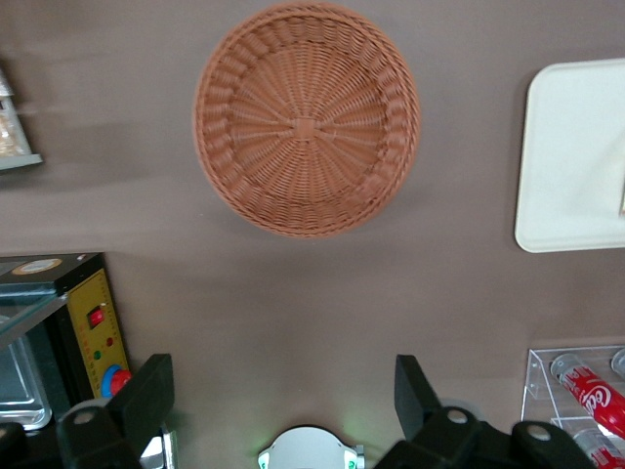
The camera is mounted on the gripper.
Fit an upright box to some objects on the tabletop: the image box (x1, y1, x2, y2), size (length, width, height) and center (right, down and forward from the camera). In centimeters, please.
- round wicker basket: [194, 3, 420, 237], [28.2, 28.1, 5.7], [-0.8, -14.4, 51.6] cm

